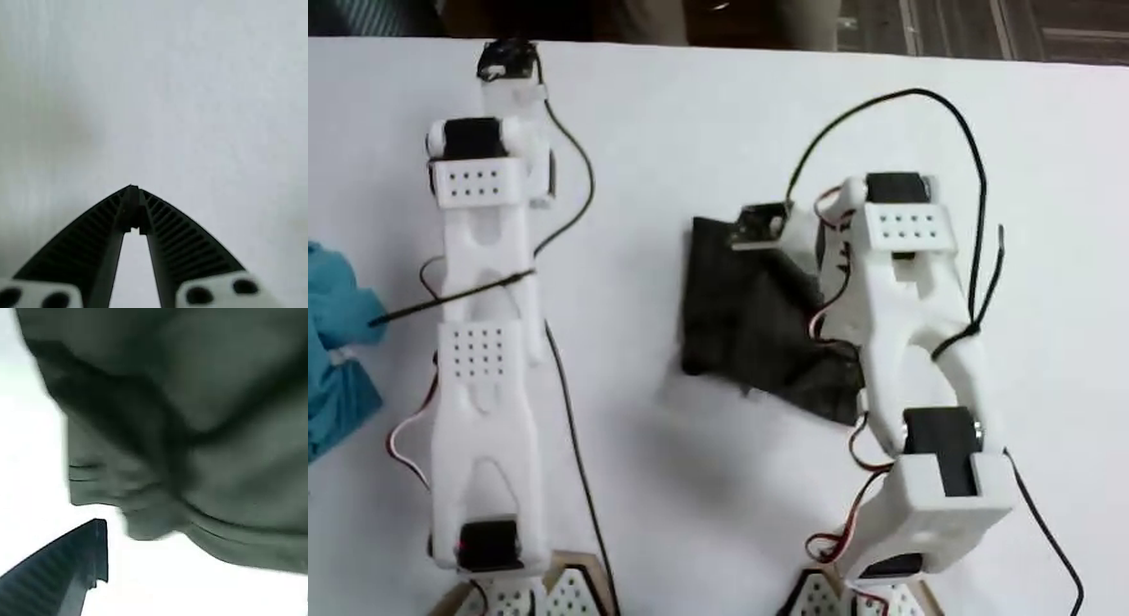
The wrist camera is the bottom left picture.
### In this image, is point 69,590 over 25 centimetres away from the camera?
no

### How far away does point 113,558 sit from the point where this was shot? Roughly is fine. Write numbers in words.
twenty-one centimetres

### What distance separates point 4,327 from the camera? Roughly is fine. Write numbers in words.
sixteen centimetres

### I'd like the distance from the camera to point 288,555. Roughly is fine. Write numbers in words.
eighteen centimetres

